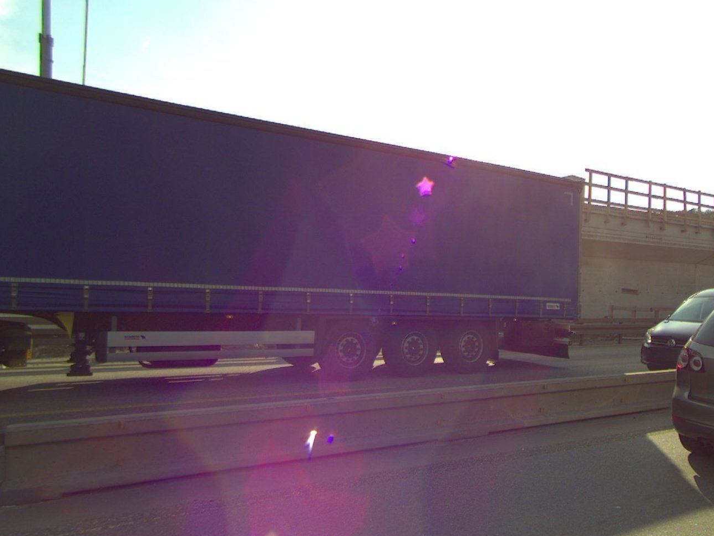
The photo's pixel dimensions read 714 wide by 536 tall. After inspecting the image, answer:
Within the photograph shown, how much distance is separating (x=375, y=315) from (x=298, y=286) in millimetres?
1734

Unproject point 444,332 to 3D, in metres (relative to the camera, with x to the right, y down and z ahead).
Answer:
(1.78, 1.25, 10.91)

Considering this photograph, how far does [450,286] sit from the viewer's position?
10268mm

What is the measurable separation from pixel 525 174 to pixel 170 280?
716 centimetres

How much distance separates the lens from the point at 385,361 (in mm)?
11170

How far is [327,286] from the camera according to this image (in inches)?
358

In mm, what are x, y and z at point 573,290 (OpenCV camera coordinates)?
(4811, 467, 11840)

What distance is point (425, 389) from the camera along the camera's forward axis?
8.06 m

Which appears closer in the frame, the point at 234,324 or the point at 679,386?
the point at 679,386

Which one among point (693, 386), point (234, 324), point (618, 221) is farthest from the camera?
point (618, 221)

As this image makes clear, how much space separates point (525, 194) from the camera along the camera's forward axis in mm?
11202

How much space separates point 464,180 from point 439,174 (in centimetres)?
57

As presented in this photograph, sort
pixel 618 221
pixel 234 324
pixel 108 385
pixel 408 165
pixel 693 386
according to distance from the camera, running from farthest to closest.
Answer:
pixel 618 221
pixel 408 165
pixel 234 324
pixel 108 385
pixel 693 386

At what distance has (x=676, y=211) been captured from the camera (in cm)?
2482

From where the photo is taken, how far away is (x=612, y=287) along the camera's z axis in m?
24.4

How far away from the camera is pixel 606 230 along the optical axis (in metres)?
22.7

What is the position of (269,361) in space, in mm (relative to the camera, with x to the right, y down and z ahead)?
(-1741, 1804, 11039)

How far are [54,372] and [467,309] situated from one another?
24.0 ft

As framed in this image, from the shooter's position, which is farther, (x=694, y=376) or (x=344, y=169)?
(x=344, y=169)

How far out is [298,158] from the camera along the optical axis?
8.89 m

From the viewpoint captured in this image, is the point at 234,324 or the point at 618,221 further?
the point at 618,221

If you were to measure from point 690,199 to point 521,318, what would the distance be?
19312 mm

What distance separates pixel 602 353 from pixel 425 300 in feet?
21.5
